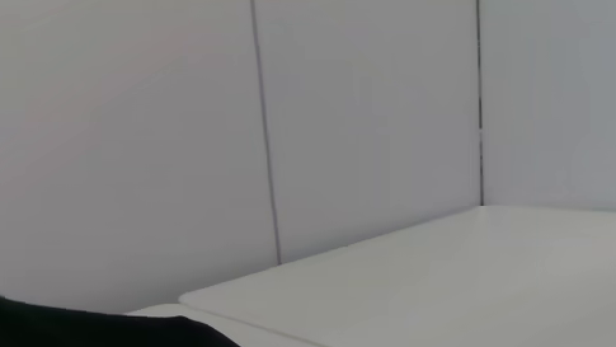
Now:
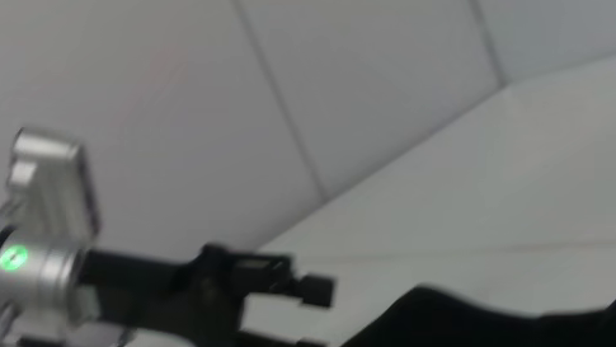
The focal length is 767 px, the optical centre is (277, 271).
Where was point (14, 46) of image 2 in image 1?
[12, 10]
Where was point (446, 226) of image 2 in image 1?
[387, 335]
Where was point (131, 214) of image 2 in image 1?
[77, 215]
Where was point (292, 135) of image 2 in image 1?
[265, 188]
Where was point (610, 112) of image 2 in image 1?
[575, 270]
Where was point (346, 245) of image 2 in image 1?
[283, 319]
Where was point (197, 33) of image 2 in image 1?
[203, 59]
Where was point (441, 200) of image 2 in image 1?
[390, 303]
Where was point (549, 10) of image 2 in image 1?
[544, 150]
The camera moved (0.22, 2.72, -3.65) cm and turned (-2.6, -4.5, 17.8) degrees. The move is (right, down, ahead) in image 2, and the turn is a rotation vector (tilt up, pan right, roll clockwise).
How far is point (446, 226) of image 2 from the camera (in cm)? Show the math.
In image 1: (387, 335)
Lens distortion: small
Corrected for the turn = (387, 335) rotated by (2.6, 4.5, -17.8) degrees = (457, 255)
Shift in y = 255 - 226 = 29 px
Pixels from centre = 255 - 271 = -16 px
Depth = (focal length × move down - pixels from centre × move ahead) / shift = (767 × 2.72 - (-16) × (-3.65)) / 29 = (2086.24 - 58.4) / 29 = 2027.84 / 29 = 69.9 cm
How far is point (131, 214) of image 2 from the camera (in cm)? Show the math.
In image 1: (77, 215)
Lens distortion: small
Corrected for the turn = (77, 215) rotated by (2.6, 4.5, -17.8) degrees = (126, 236)
Shift in y = 236 - 214 = 22 px
Pixels from centre = 236 - 271 = -35 px
Depth = (focal length × move down - pixels from centre × move ahead) / shift = (767 × 2.72 - (-35) × (-3.65)) / 22 = (2086.24 - 127.75) / 22 = 1958.49 / 22 = 89.0 cm
